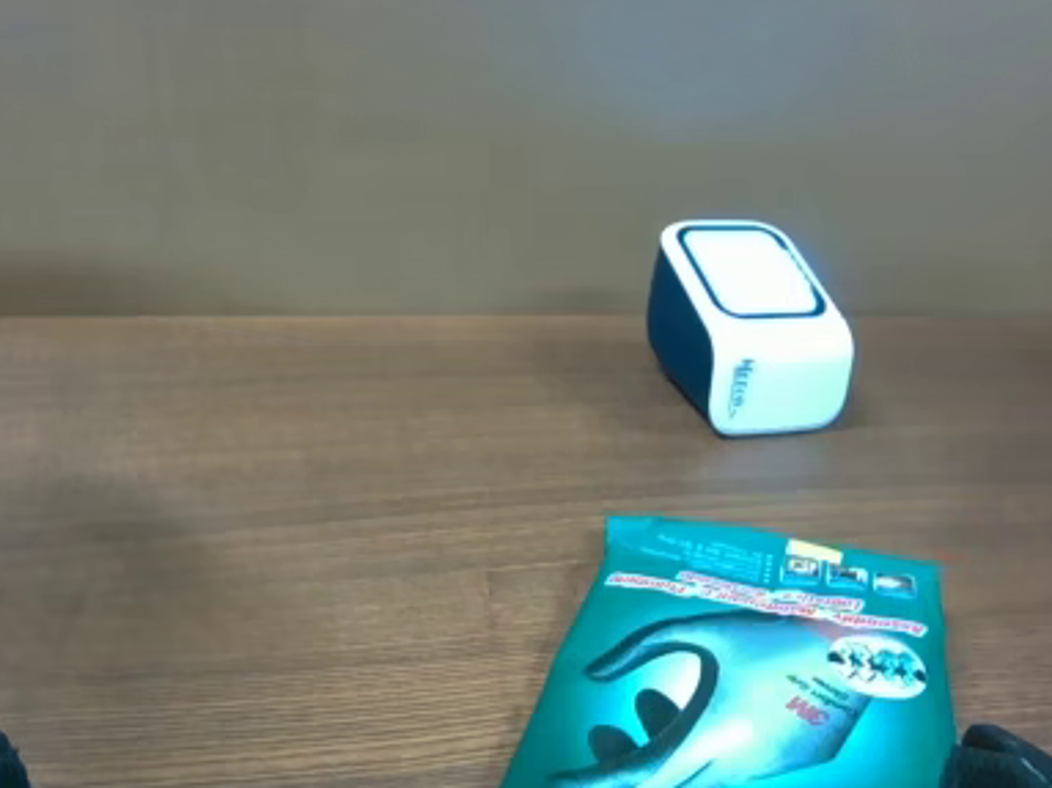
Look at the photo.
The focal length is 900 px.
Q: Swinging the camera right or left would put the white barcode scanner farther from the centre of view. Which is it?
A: left
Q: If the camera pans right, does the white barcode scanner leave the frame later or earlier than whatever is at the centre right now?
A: later
